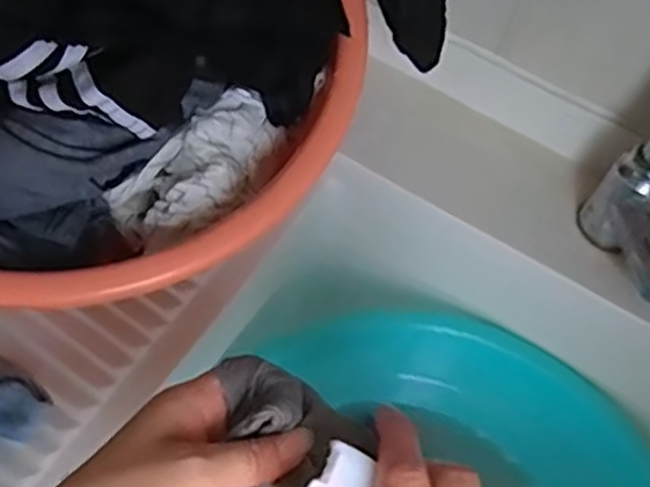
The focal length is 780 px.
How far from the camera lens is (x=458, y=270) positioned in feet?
2.224

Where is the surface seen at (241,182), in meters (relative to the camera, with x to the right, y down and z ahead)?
(-0.052, -0.038, 0.474)

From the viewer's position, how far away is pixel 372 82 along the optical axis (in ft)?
2.018

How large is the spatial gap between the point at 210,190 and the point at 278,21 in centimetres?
11.3

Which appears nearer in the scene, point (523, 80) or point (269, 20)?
point (269, 20)

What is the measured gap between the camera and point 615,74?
1.742 ft

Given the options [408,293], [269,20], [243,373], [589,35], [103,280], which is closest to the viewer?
[243,373]

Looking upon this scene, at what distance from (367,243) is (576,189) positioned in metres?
0.173

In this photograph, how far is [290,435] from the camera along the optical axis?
0.349m

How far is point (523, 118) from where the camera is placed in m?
0.590

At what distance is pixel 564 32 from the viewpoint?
1.747 ft

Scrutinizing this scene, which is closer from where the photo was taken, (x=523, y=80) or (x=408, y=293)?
(x=523, y=80)

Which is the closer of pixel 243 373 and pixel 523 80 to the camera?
pixel 243 373

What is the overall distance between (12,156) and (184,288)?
0.170 meters

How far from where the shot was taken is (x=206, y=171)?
0.453 m

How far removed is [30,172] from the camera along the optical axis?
1.344ft

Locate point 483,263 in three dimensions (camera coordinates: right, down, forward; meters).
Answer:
(0.134, 0.016, 0.675)

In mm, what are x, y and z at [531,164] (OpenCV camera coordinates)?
(156, -60, 606)

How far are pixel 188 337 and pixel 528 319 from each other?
305 mm

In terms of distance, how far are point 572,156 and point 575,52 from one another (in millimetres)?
81

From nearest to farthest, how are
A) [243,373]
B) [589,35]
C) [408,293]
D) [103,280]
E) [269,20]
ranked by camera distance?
[243,373] → [103,280] → [269,20] → [589,35] → [408,293]

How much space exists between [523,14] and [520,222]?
0.168m

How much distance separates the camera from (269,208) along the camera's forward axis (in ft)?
1.420
